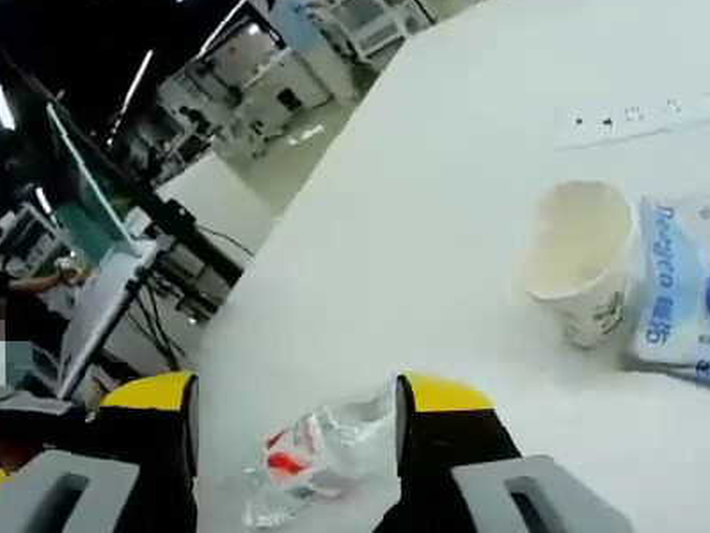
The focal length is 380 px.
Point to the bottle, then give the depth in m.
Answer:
[323, 452], 0.212 m

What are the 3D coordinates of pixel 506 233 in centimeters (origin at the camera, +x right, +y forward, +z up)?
(13.0, 30.2, 2.4)

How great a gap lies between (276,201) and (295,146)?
0.973 metres

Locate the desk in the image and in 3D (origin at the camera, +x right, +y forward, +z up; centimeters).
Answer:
[448,167], at (11.0, 41.5, 11.0)

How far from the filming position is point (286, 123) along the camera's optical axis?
4.544 m

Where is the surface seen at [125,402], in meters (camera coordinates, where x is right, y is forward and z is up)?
(-0.056, 0.078, -0.037)

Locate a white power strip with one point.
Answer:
(670, 111)

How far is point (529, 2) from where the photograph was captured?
21.15 inches

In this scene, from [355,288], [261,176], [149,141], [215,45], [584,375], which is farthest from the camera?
[149,141]

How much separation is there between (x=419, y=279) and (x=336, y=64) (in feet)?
11.356

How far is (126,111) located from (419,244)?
537.4 centimetres

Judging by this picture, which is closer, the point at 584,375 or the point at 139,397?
the point at 139,397

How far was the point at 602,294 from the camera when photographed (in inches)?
5.93

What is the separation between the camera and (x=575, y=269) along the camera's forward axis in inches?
6.33

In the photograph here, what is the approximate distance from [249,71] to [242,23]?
0.684m

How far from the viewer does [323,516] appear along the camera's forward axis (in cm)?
23.2

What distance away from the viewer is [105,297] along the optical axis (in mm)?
477

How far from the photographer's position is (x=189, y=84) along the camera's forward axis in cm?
416.4

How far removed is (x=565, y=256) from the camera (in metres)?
0.167

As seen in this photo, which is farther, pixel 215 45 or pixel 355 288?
pixel 215 45

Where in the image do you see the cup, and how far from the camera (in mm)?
(581,260), 161 mm
